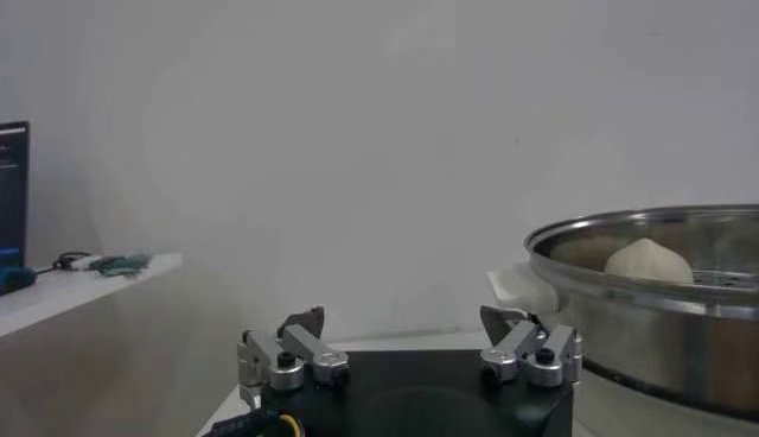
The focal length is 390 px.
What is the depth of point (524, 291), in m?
0.306
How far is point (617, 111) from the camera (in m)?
0.624
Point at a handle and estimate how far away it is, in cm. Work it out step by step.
Position in the image: (525, 293)
Edge pixels: (497, 300), (549, 284)
Apparent size = sqrt((549 - 497)**2 + (300 - 284)**2) = 54 px
Physical size ~ 4.2 cm
Distance = focal length * physical size / apparent size = 390 * 4.2 / 54 = 30.3 cm
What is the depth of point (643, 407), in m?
0.240
